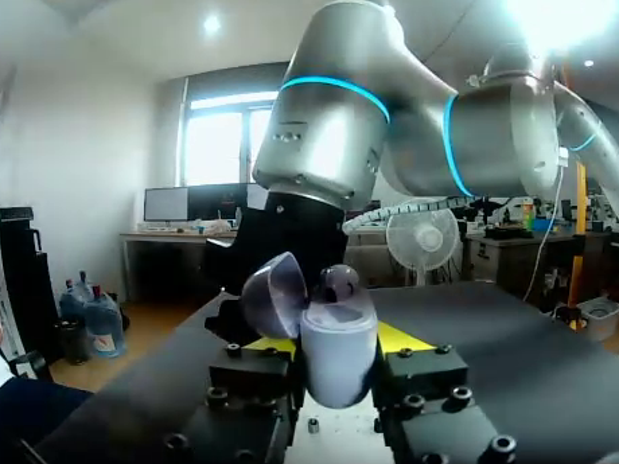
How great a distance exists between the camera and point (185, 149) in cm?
304.4

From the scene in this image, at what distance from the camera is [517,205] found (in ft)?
7.237

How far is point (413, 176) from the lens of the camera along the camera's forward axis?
22.9 centimetres

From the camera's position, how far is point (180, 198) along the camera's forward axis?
2.682m

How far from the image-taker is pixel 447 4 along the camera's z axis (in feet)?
5.090

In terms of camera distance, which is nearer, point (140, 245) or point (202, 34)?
point (202, 34)

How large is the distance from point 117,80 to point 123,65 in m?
0.190

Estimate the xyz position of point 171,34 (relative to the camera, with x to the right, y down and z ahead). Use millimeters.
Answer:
(-1340, -1783, 1920)

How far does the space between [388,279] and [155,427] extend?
7.570 ft

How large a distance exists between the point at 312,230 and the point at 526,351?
1.170ft

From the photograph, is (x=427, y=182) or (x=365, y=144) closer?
(x=365, y=144)

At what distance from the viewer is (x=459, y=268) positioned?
5.819 ft

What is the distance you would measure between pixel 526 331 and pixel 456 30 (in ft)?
8.915

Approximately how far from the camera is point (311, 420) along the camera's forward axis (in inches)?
8.60

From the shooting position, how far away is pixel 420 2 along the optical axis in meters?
1.589

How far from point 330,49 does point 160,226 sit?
2906 mm

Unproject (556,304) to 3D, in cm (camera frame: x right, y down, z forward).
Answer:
(141.3, 45.8, 114.1)

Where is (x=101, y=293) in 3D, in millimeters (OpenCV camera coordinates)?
(-1422, 436, 1513)

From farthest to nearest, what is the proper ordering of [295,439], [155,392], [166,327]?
[166,327] > [155,392] > [295,439]

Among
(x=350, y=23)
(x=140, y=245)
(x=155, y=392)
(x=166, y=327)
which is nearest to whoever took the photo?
(x=350, y=23)

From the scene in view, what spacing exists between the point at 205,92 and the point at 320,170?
11.121ft

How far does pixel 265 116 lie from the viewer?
9.600 ft

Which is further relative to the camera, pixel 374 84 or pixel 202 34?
pixel 202 34
